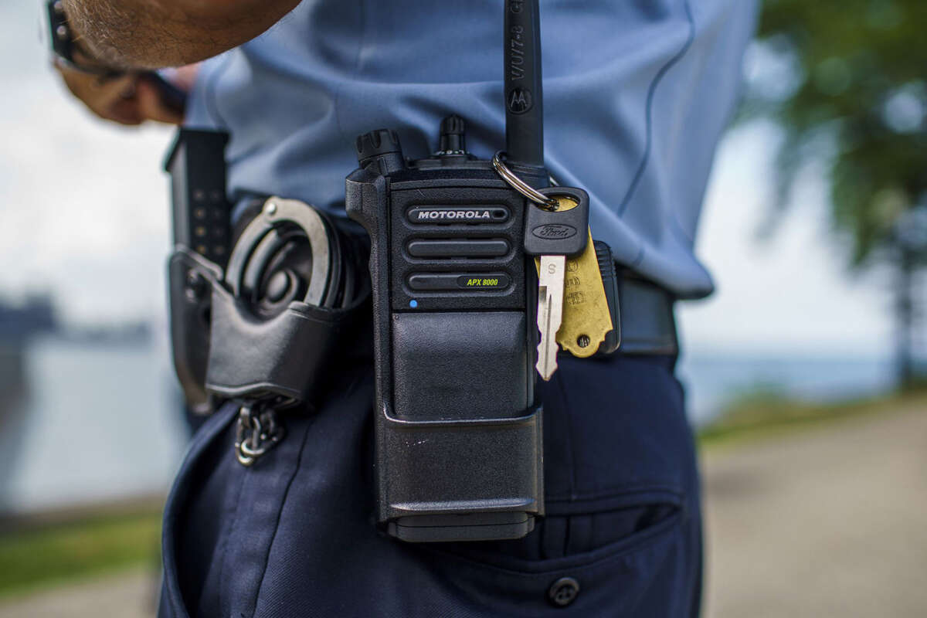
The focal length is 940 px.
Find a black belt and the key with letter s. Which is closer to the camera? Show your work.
Black belt: at (635, 302), depth ≈ 46.5 cm
Key with letter s: at (552, 265), depth ≈ 37.9 cm
Compare the depths: 37.9 < 46.5
Answer: key with letter s
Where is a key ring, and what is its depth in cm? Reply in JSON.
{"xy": [521, 184], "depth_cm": 37.8}
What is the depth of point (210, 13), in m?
0.368
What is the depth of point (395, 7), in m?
0.422
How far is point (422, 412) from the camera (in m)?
0.380
